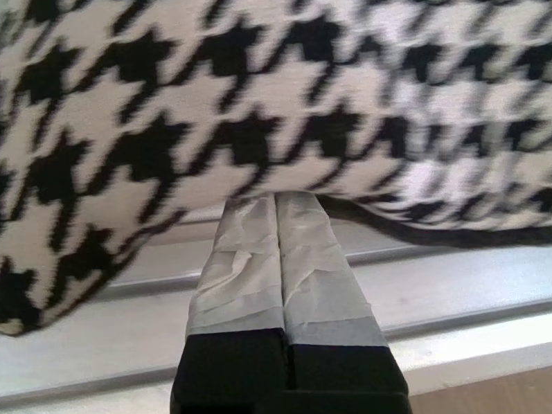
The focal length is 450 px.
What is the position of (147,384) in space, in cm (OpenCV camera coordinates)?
(-5.9, 8.1, 19.9)

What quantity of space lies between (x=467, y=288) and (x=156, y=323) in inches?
6.84

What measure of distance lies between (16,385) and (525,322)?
271 mm

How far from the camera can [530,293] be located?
0.281 metres

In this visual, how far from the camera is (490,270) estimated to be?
0.893 feet

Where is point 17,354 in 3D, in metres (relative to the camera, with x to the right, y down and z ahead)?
(-0.112, 0.064, 0.183)

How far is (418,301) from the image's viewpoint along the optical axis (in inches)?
9.95

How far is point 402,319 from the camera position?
24.8 centimetres

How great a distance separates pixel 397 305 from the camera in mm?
247

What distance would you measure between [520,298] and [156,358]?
0.211 meters

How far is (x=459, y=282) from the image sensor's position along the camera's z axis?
0.865 feet

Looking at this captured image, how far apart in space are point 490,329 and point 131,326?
19.9cm

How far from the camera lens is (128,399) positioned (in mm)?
191

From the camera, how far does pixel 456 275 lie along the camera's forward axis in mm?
263

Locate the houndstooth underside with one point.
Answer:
(266, 68)
